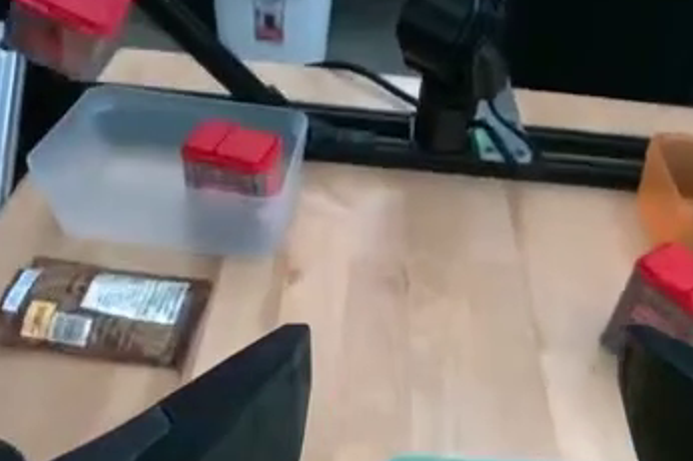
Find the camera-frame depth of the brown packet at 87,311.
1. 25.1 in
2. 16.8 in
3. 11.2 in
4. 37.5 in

2.

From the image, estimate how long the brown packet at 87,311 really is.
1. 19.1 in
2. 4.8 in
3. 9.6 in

2.

